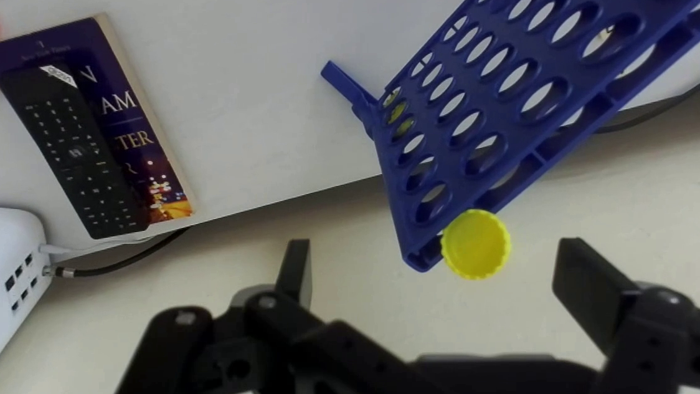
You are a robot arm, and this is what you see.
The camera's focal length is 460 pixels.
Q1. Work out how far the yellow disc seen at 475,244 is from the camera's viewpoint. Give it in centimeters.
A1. It's about 20.5 cm away.

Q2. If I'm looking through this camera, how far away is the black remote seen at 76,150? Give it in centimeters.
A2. About 38.1 cm from the camera.

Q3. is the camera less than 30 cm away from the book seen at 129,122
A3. No

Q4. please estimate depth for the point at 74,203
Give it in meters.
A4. The depth is 0.407 m.

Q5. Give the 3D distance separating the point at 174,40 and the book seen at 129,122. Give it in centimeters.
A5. 8.1 cm

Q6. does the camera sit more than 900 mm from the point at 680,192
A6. No

